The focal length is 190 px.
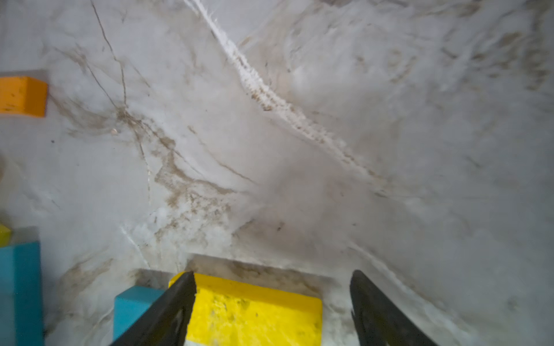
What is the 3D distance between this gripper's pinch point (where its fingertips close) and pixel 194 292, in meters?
0.04

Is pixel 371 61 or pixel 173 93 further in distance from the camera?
pixel 173 93

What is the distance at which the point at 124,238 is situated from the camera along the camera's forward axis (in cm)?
14.2

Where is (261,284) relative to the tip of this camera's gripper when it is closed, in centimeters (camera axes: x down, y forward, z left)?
(1.3, 2.2, 0.8)

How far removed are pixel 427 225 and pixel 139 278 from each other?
184 millimetres

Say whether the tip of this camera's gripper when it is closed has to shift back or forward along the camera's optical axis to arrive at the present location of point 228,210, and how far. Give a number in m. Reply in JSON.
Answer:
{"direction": "forward", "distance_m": 0.029}

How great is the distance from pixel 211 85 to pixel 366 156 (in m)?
0.11

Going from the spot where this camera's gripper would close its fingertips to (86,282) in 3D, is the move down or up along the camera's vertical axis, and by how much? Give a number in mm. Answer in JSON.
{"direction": "down", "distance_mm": 29}

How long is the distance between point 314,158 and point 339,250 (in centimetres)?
5.1

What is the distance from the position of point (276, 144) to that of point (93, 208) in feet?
0.49

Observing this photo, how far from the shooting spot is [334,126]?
0.11 m

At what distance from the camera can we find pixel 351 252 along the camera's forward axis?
4.22 inches

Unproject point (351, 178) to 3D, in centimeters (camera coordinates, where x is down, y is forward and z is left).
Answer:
(0.4, 11.0, -4.4)

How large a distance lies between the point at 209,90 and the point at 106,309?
167 millimetres

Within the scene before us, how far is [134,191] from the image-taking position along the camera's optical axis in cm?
14.1

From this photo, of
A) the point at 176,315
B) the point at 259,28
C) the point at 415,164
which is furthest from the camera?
the point at 259,28

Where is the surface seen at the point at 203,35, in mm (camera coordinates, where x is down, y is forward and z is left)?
(-88, 135, 48)

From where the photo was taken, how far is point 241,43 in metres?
0.13

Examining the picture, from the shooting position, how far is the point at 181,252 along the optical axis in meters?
0.13

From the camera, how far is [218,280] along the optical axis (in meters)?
0.12

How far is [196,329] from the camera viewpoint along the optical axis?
0.11m

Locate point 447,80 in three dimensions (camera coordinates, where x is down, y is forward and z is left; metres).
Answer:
(-0.045, 0.102, -0.091)

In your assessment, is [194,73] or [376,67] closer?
[376,67]

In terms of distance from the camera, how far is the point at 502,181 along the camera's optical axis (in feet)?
0.31

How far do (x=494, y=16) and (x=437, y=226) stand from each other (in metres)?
0.10

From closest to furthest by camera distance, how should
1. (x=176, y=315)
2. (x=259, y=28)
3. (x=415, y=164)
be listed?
(x=176, y=315), (x=415, y=164), (x=259, y=28)

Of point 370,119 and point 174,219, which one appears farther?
point 174,219
